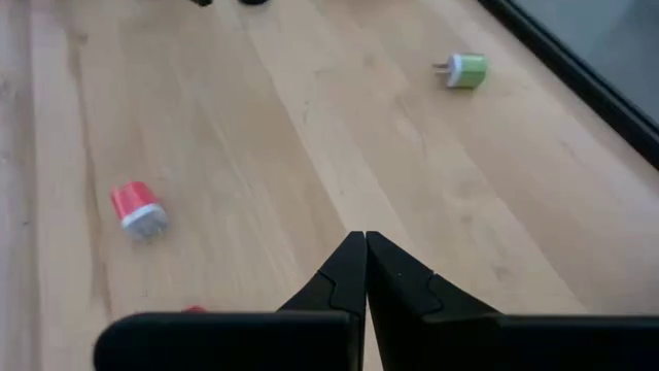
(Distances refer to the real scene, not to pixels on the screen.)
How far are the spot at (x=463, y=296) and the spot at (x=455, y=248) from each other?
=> 9.0 inches
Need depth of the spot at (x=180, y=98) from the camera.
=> 13.7 inches
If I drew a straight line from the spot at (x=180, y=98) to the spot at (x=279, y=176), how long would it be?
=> 5.7 inches
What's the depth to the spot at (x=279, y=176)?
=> 12.0 inches
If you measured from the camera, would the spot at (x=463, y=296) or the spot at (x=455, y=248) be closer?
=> the spot at (x=463, y=296)
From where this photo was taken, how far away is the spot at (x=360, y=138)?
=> 13.0 inches
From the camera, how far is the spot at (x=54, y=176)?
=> 11.7 inches
